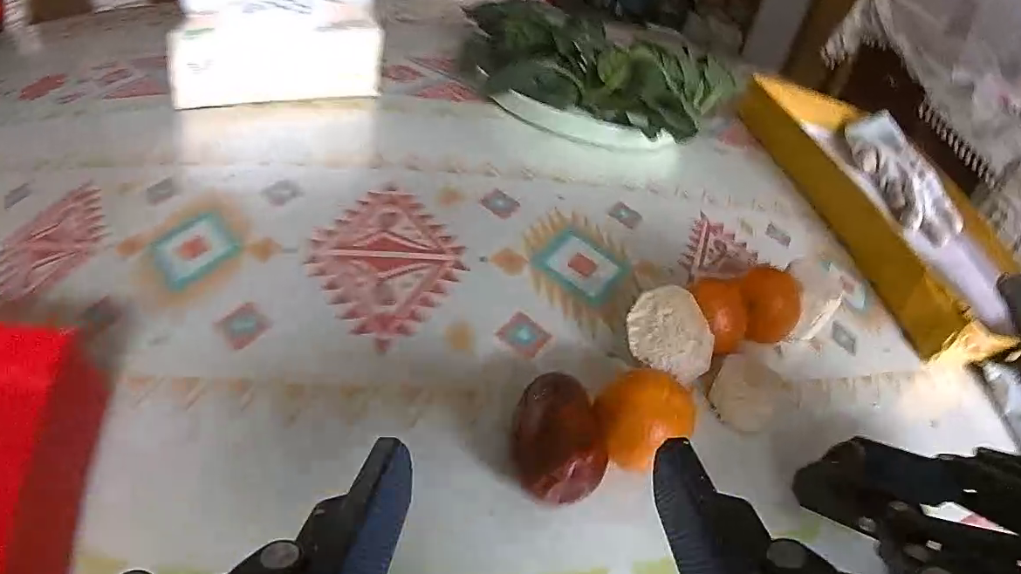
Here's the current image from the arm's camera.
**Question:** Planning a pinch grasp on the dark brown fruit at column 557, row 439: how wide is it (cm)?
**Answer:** 2.8

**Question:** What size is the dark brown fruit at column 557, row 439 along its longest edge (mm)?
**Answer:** 41

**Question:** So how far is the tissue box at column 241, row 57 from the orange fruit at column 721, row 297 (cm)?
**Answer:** 30.1

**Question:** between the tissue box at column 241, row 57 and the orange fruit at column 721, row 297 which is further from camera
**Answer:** tissue box

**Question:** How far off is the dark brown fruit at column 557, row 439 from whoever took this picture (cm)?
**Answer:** 15.7

